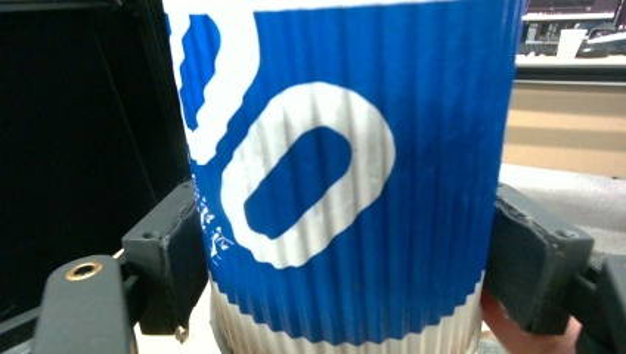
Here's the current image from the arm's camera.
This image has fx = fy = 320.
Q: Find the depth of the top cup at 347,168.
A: Estimated at 1.9 inches.
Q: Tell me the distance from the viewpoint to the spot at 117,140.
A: Depth: 44.9 inches.
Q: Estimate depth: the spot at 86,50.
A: That's 39.7 inches.
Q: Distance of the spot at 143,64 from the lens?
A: The depth is 46.6 inches.
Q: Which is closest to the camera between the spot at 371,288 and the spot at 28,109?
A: It looks like the spot at 371,288 is nearer.
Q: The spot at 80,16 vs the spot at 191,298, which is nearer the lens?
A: The spot at 191,298 is in front.
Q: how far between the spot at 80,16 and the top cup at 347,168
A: roughly 49.8 inches
